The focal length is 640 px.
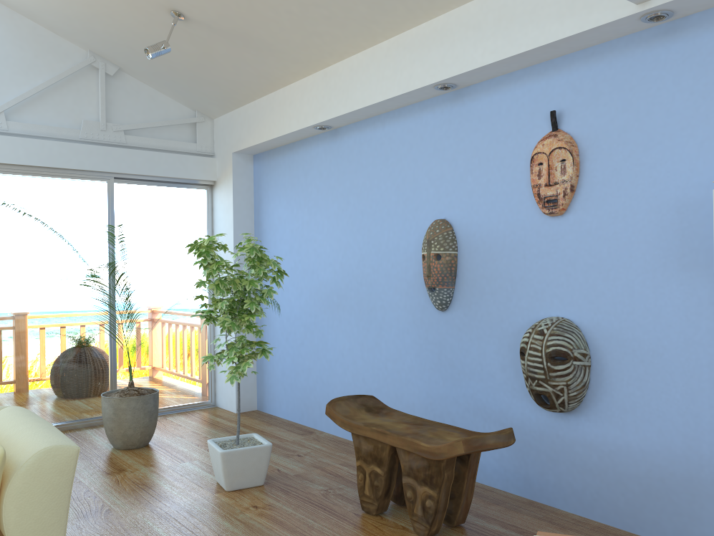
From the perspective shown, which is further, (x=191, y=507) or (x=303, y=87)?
(x=303, y=87)

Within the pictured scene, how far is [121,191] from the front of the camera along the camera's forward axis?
17.2ft

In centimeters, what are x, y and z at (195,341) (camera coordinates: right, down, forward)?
(-142, 65, 560)

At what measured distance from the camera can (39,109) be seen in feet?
15.9

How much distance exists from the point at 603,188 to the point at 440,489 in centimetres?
153

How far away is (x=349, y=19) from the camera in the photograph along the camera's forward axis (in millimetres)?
3694

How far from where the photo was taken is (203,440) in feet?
14.8

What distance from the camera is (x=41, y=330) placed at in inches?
189

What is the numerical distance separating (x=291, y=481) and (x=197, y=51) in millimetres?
3024

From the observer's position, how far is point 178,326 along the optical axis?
551 centimetres

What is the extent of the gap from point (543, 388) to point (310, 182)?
2509 mm

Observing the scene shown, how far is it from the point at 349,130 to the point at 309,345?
5.36ft

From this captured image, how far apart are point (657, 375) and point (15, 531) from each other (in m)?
2.46

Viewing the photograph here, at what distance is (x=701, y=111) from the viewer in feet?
8.38

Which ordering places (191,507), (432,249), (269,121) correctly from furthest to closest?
(269,121) > (432,249) > (191,507)

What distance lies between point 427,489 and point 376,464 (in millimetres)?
350

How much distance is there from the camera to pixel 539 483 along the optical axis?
3.18 metres

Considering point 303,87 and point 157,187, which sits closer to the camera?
point 303,87

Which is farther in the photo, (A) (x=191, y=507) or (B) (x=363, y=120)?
(B) (x=363, y=120)

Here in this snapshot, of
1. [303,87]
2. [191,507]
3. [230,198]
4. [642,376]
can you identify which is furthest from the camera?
[230,198]

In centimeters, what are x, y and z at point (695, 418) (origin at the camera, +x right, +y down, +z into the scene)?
(138, 61, 258)

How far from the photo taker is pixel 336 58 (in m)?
4.13

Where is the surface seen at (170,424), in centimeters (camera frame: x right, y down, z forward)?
(-147, 123, 500)
